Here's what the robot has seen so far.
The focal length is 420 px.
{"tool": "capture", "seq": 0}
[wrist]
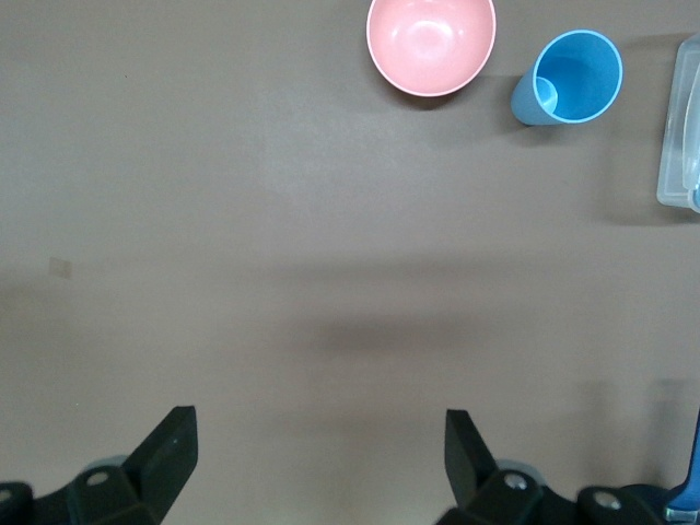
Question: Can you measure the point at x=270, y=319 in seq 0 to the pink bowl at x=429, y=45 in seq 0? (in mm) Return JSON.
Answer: {"estimate_mm": 384}

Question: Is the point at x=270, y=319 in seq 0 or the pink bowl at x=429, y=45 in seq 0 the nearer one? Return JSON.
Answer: {"estimate": "pink bowl at x=429, y=45 in seq 0"}

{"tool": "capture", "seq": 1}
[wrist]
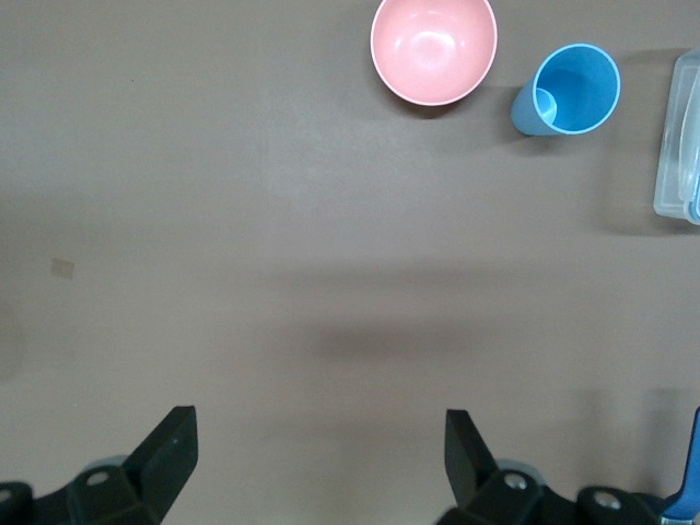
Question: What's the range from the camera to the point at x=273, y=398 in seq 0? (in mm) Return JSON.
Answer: {"estimate_mm": 575}

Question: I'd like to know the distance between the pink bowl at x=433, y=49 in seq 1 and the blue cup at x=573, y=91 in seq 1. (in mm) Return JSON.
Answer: {"estimate_mm": 163}

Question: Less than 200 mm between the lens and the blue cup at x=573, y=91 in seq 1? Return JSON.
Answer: {"estimate": false}

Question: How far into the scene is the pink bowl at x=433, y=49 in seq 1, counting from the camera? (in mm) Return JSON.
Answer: {"estimate_mm": 488}

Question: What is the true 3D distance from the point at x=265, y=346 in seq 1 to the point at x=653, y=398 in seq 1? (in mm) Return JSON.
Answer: {"estimate_mm": 524}

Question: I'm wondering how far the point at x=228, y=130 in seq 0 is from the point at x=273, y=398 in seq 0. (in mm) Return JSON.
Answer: {"estimate_mm": 354}

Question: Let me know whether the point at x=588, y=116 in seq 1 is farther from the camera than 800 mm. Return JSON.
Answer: {"estimate": false}

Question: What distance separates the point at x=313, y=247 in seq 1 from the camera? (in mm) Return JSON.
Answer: {"estimate_mm": 542}

